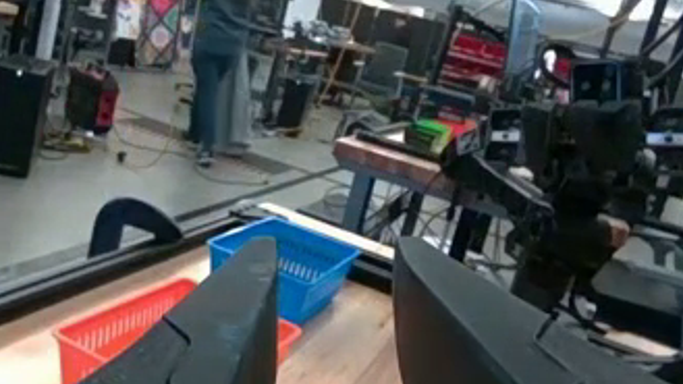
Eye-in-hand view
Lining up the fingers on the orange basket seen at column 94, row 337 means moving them 13.7 cm left and 21.5 cm down.
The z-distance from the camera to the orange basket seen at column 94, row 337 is 45.4 cm.
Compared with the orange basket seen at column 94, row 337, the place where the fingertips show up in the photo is higher.
